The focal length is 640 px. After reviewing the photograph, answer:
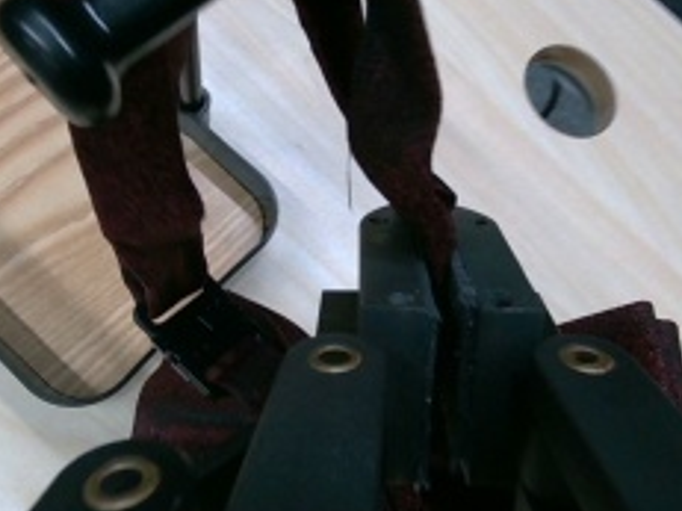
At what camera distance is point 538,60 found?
31.5 cm

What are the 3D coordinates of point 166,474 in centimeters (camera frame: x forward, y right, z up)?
(5.9, -1.6, -1.9)

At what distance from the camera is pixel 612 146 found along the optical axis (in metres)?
0.30

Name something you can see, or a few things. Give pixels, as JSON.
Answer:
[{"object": "dark red strap", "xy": [391, 104]}, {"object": "small black clasp", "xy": [190, 326]}]

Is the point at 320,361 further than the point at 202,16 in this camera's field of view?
No

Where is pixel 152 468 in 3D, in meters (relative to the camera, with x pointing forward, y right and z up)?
(0.060, -0.017, -0.019)

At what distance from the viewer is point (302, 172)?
26.7cm

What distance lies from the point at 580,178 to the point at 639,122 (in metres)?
0.05

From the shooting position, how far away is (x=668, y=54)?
1.070ft

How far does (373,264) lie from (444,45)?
0.767 feet

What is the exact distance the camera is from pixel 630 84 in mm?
316

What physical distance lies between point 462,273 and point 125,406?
17.6 centimetres

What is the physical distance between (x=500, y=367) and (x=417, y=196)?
29 mm

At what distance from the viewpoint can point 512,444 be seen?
3.20 inches

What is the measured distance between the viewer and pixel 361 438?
0.06 metres

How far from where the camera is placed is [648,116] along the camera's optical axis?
0.31m

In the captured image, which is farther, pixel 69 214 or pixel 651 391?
pixel 69 214

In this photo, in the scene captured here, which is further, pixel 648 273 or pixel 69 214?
pixel 648 273
